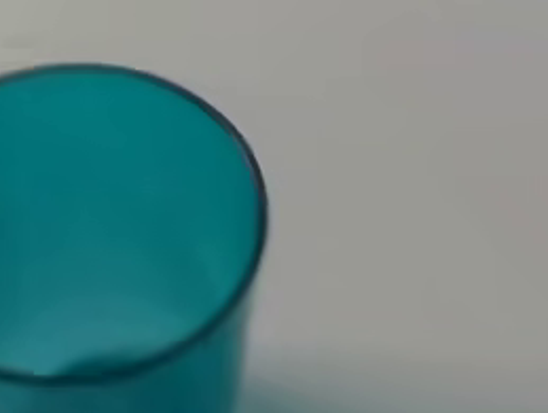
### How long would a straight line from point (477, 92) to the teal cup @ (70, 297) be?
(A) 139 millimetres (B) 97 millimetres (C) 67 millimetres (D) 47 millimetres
(A)

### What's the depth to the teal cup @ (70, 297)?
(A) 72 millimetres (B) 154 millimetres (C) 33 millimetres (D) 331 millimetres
(D)

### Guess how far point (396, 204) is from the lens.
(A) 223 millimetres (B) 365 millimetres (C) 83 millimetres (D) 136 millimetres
(B)

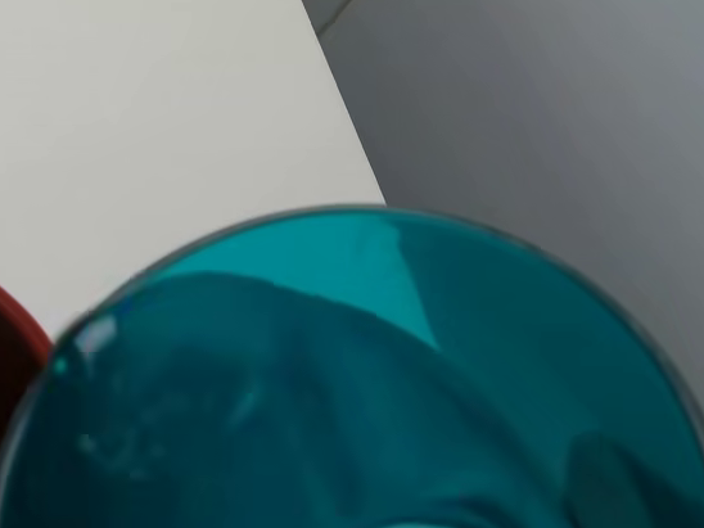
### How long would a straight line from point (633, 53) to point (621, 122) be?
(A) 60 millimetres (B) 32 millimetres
(B)

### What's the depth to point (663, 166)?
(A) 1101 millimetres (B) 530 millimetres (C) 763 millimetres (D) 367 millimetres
(D)

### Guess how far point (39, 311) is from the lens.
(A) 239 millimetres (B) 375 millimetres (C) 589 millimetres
(A)

